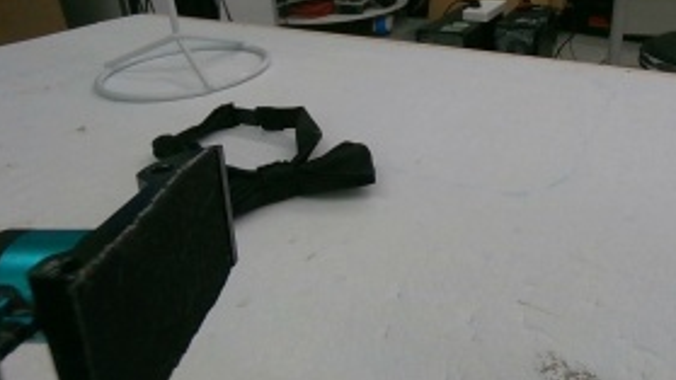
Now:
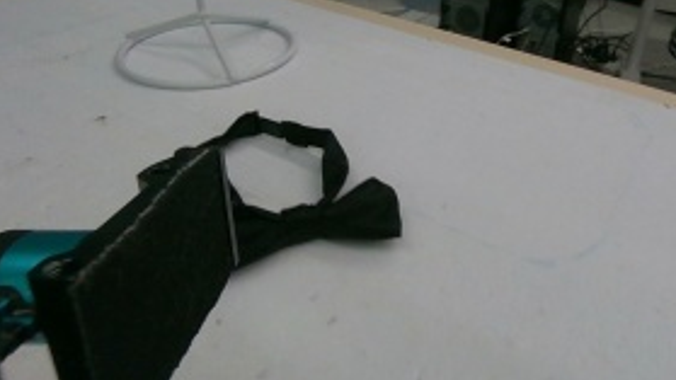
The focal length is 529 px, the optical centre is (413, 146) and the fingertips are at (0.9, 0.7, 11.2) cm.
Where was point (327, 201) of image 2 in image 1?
[302, 158]
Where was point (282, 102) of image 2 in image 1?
[257, 98]
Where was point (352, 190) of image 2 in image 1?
[326, 152]
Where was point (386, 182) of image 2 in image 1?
[359, 142]
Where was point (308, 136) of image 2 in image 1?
[282, 118]
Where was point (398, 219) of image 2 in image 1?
[372, 168]
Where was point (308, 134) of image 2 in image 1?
[282, 115]
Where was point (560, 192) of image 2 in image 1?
[530, 142]
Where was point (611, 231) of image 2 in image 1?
[582, 165]
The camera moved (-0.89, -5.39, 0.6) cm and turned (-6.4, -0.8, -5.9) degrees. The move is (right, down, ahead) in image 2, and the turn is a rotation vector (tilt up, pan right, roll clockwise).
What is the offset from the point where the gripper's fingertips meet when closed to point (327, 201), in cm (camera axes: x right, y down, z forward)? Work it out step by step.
In image 1: (302, 158)
Lens distortion: small
With the camera's turn undone = (302, 158) rotated by (6.4, 0.8, 5.9) degrees = (312, 88)
Disparity in y = 88 − 201 = -113 px
Pixels from centre = 88 − 146 = -58 px
Depth = (focal length × move down − pixels from centre × move ahead) ÷ disparity = (529 × (-5.39) − (-58) × 0.6) ÷ (-113) = (-2851.31 − (-34.8)) ÷ (-113) = -2816.51 ÷ (-113) = 24.9 cm
Right of the camera = (x − centre x) × depth ÷ focal length = (327 − 413) × 24.9 ÷ 529 = -4.0 cm
Down from the camera = (y − centre y) × depth ÷ focal length = (201 − 146) × 24.9 ÷ 529 = 2.6 cm
From the fingertips = (right, down, depth) − fingertips = (-4.0, 2.6, 24.9) − (0.9, 0.7, 11.2) = (-4.9, 1.9, 13.7) cm
Between the fingers? no
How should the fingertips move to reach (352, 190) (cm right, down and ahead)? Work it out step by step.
In image 1: (326, 152)
Lens distortion: small
With the camera's turn undone = (326, 152) rotated by (6.4, 0.8, 5.9) degrees = (336, 84)
Disparity in y = 84 − 190 = -106 px
Pixels from centre = 84 − 146 = -62 px
Depth = (focal length × move down − pixels from centre × move ahead) ÷ disparity = (529 × (-5.39) − (-62) × 0.6) ÷ (-106) = (-2851.31 − (-37.2)) ÷ (-106) = -2814.11 ÷ (-106) = 26.5 cm
Right of the camera = (x − centre x) × depth ÷ focal length = (352 − 413) × 26.5 ÷ 529 = -3.1 cm
Down from the camera = (y − centre y) × depth ÷ focal length = (190 − 146) × 26.5 ÷ 529 = 2.2 cm
From the fingertips = (right, down, depth) − fingertips = (-3.1, 2.2, 26.5) − (0.9, 0.7, 11.2) = (-4.0, 1.5, 15.3) cm
Between the fingers? no
